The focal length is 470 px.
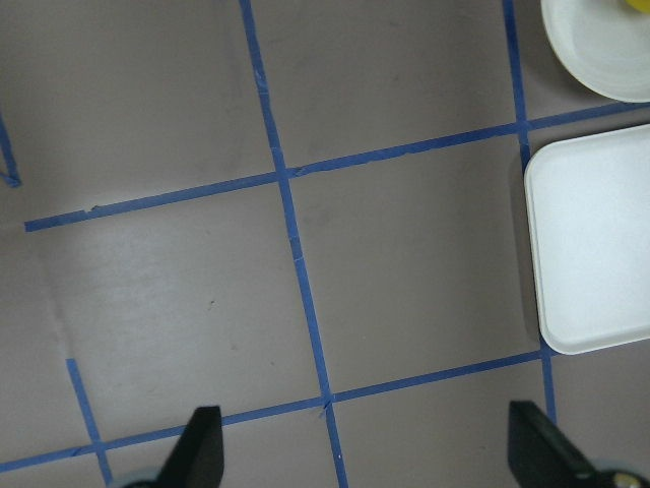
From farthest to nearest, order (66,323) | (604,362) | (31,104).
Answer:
(604,362) > (66,323) > (31,104)

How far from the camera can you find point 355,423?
0.508 metres

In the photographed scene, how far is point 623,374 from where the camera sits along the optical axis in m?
0.515

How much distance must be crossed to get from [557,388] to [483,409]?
0.083 meters

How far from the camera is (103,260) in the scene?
1.515 feet

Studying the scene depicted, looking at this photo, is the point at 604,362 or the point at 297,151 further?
the point at 604,362

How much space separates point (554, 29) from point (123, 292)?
48.1 centimetres

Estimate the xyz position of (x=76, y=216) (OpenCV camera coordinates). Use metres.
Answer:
(-0.240, -0.027, 0.453)

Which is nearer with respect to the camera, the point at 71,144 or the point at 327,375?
the point at 71,144

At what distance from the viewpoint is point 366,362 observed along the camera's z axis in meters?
0.496

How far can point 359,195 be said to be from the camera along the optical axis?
0.464 m

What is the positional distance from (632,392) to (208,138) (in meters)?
0.526

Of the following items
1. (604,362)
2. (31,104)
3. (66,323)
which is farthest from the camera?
(604,362)

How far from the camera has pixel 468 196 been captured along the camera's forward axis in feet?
1.543

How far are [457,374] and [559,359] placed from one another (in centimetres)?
11.1

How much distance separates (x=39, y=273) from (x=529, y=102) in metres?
0.506

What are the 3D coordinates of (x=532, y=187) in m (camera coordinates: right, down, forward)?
(0.204, -0.056, 0.469)

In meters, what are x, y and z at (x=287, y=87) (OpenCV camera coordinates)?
(-0.037, -0.146, 0.442)

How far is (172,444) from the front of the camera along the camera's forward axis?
50.1 cm

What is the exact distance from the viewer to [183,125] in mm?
443

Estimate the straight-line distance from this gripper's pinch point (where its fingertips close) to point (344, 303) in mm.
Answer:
323

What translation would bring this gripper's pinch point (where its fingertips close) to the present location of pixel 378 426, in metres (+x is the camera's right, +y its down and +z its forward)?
(0.044, 0.139, 0.350)

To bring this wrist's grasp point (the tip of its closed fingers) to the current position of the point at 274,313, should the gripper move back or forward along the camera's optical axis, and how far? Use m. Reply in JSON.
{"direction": "forward", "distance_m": 0.321}

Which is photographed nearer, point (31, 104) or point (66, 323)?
point (31, 104)

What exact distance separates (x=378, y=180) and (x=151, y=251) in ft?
0.763

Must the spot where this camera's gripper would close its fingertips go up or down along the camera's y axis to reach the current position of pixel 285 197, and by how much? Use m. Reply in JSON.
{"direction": "up", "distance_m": 0.103}

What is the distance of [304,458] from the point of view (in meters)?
0.513
